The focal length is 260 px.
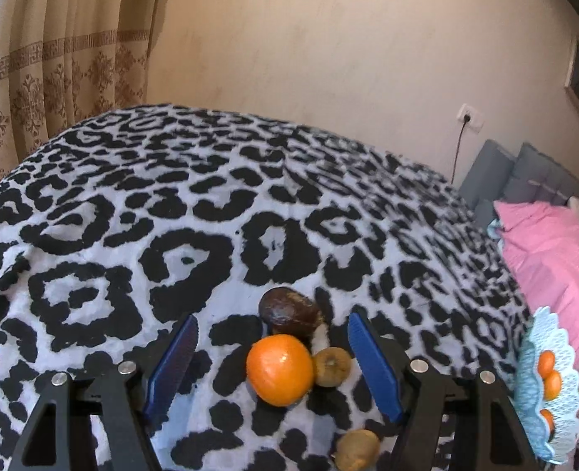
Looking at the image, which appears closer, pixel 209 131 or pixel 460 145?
pixel 209 131

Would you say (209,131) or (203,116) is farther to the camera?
(203,116)

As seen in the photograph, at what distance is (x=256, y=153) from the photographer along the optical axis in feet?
1.03

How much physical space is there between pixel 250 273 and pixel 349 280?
0.276 feet

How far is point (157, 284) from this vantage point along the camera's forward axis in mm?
158

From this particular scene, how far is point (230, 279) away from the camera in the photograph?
0.18 m

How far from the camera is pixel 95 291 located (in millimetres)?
137

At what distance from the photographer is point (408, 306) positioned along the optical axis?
0.21 meters

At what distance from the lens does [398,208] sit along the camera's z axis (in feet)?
1.05

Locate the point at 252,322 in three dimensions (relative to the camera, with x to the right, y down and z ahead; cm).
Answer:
(-2.4, 5.8, 16.2)

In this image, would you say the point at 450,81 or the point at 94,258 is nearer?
the point at 94,258

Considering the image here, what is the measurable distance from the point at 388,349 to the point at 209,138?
32.0cm

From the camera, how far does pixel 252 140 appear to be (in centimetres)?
33.7

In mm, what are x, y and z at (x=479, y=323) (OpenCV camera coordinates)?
(219, 96, 220)

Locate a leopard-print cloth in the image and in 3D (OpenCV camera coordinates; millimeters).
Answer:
[150, 222], at (-115, -12, 190)

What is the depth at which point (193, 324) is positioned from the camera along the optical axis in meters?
0.10

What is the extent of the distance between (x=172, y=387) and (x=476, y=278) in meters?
0.36

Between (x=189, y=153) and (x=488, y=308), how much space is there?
0.42 meters
